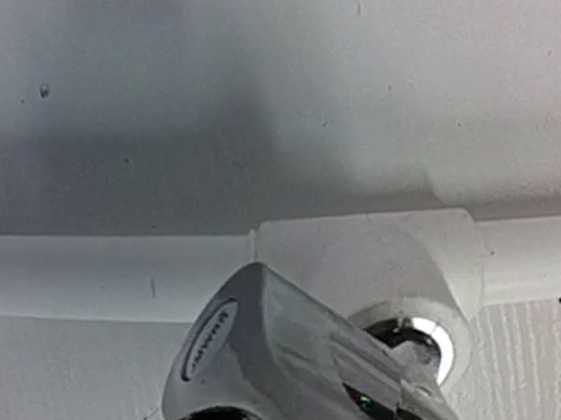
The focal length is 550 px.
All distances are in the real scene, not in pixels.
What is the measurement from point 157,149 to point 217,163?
2.0 cm

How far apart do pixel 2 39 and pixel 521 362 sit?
0.213 m

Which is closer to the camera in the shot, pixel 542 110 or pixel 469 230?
pixel 469 230

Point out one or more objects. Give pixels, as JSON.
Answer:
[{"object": "shiny chrome water faucet", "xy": [329, 391]}]

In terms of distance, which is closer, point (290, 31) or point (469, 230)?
point (469, 230)

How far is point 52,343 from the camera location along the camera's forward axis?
0.172 m

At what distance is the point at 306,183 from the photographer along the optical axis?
6.80 inches

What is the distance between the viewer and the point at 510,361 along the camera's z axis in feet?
0.582

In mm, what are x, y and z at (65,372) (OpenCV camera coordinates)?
(-72, 57, 173)

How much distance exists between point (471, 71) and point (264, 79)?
0.227 feet

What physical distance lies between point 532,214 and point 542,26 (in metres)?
0.064

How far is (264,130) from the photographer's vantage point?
171mm

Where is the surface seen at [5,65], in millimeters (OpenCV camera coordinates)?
(-94, -49, 168)

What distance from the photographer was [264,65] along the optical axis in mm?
170

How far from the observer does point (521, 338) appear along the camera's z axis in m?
0.177

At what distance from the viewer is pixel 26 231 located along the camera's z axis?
17.1 cm

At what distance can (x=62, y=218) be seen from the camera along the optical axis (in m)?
0.171
